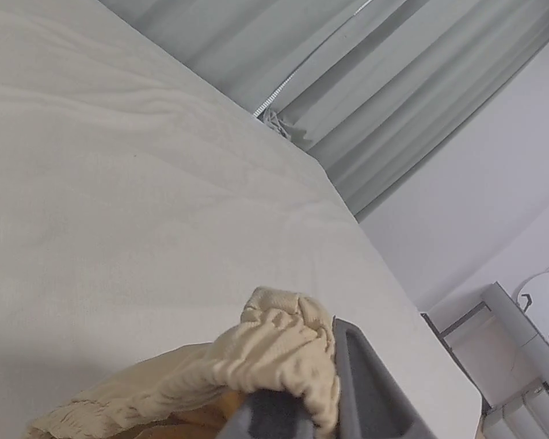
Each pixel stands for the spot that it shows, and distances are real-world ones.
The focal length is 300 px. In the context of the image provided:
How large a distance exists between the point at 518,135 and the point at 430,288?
134.8 cm

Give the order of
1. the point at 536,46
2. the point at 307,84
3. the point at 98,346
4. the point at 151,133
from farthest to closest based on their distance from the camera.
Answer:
the point at 536,46 > the point at 307,84 > the point at 151,133 > the point at 98,346

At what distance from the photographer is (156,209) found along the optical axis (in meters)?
0.440

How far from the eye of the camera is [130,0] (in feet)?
2.643

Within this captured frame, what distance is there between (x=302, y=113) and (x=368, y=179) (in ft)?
2.574

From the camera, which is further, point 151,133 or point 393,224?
point 393,224

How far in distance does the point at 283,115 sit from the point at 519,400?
2632 mm

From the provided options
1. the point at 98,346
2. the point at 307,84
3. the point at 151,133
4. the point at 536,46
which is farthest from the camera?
the point at 536,46

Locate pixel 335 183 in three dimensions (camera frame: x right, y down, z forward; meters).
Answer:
(0.388, -0.226, 1.881)

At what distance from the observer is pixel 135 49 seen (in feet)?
2.473

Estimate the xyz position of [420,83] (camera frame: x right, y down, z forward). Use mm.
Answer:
(831, -773, 1461)

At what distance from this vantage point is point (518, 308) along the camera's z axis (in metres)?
1.789

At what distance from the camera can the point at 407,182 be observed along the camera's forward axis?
212.9 cm

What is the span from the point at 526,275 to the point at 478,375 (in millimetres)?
935

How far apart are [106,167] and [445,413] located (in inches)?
35.64

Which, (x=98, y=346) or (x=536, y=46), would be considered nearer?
(x=98, y=346)

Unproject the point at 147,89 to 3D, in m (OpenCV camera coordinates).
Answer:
(-0.315, -0.300, 0.653)

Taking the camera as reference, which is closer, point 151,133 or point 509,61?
point 151,133

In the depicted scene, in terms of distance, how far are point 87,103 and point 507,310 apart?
262.7cm

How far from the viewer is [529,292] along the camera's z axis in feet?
6.255

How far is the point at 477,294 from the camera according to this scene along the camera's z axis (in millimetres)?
2109

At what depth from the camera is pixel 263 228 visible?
66.5 centimetres

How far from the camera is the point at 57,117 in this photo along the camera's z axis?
1.222 feet
